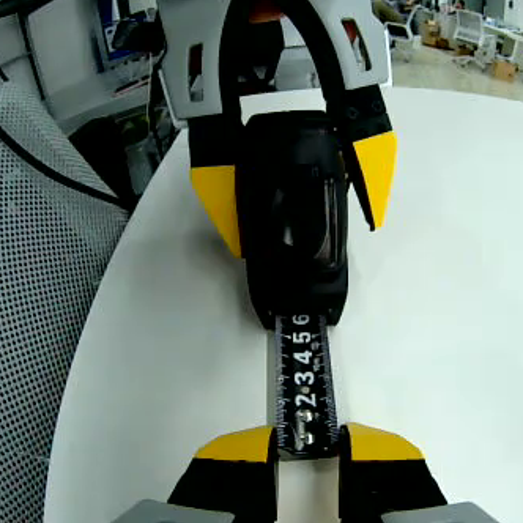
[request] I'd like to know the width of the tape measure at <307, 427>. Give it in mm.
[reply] I'd put it at 23 mm.
